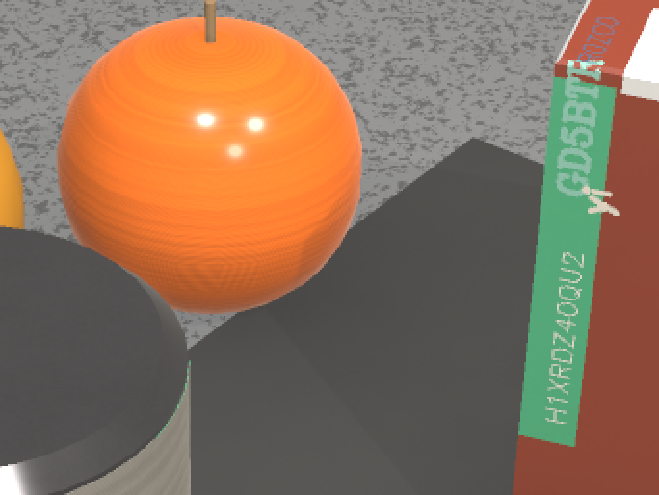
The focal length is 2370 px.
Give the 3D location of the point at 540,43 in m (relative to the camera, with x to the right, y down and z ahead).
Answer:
(0.061, -0.059, 0.687)

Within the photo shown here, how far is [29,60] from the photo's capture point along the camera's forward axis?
66.9cm

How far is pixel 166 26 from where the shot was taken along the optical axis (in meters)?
0.553

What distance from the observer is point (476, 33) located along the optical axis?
2.265 feet

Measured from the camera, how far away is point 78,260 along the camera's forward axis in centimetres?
39.1

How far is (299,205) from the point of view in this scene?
535mm

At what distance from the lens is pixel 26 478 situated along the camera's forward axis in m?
0.346

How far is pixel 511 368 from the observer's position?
1.817 ft

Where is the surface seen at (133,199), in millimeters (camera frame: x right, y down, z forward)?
(-44, -11, 531)

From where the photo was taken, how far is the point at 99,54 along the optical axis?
67.3 centimetres

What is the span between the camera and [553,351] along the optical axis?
1.478 ft
